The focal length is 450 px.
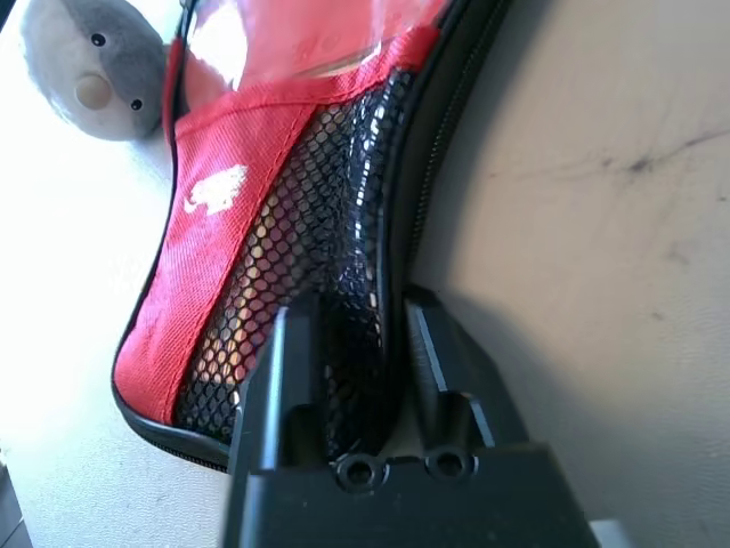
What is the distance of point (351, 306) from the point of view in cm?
11.5

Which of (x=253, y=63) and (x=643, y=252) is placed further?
(x=253, y=63)

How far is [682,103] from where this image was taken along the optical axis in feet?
0.337

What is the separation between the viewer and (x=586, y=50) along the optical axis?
118 mm

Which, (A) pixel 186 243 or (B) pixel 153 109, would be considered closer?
(A) pixel 186 243

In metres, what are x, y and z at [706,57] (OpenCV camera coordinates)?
(0.080, -0.049, 0.103)

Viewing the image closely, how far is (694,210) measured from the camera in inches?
3.81

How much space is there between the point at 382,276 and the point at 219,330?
0.155ft

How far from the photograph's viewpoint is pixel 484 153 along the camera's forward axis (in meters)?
0.127

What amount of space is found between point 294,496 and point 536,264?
0.262ft

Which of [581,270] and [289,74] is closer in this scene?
[581,270]

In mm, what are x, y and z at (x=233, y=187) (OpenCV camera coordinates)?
(-38, -26, 137)

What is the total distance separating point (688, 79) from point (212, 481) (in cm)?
17.8

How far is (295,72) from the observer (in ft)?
0.479

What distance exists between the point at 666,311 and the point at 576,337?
1.9cm

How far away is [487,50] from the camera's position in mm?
125

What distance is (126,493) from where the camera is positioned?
0.561ft

